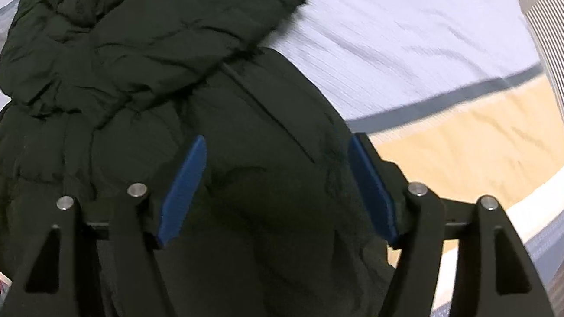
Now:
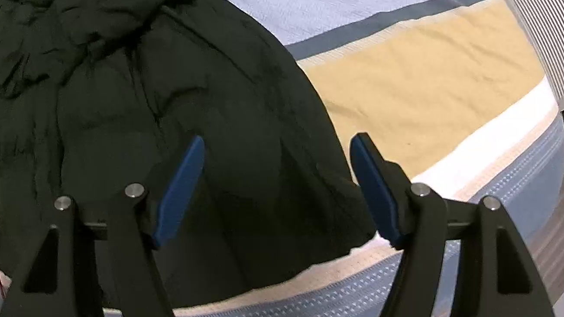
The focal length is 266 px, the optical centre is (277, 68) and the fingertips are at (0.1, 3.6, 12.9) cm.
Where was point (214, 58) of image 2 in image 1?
[275, 131]
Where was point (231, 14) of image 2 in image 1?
[296, 81]
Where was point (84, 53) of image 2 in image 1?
[128, 98]
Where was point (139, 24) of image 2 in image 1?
[195, 80]
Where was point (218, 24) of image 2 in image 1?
[282, 93]
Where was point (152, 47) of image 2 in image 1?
[208, 108]
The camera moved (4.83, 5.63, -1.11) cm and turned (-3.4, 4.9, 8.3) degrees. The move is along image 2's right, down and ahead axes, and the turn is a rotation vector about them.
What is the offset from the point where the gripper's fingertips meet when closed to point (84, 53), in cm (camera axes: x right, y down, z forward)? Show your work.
Same point in image 1: (128, 98)
Lens distortion: too large to triangulate
Depth by eye ≈ 23.7 cm
Right of the camera ≈ -21.3 cm
Down from the camera ≈ -1.7 cm
Offset = (right, down, depth) - fingertips = (-21.3, -1.7, 23.7) - (0.1, 3.6, 12.9) = (-21.4, -5.3, 10.8) cm
Between the fingers? no
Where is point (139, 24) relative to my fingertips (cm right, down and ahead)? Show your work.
Same point in image 1: (195, 80)
Lens distortion: too large to triangulate
Depth by eye ≈ 25.8 cm
Right of the camera ≈ -14.9 cm
Down from the camera ≈ -4.8 cm
Offset = (right, down, depth) - fingertips = (-14.9, -4.8, 25.8) - (0.1, 3.6, 12.9) = (-15.0, -8.4, 12.9) cm
Between the fingers? no
